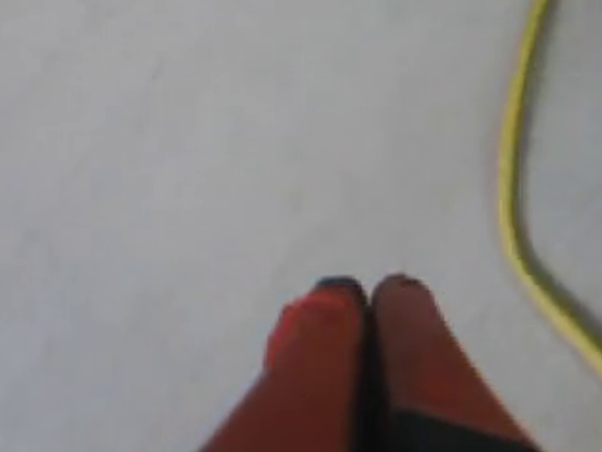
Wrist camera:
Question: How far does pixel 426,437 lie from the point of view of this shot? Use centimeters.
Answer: Maybe 8.3cm.

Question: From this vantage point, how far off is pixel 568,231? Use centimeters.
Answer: I'd say 24.3cm.

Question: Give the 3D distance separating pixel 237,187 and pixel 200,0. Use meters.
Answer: About 0.052m apart.

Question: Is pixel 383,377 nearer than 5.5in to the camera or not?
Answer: Yes.

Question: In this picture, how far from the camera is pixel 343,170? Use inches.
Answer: I'd say 9.8in.

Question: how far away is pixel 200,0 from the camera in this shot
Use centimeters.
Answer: About 25.4cm from the camera.

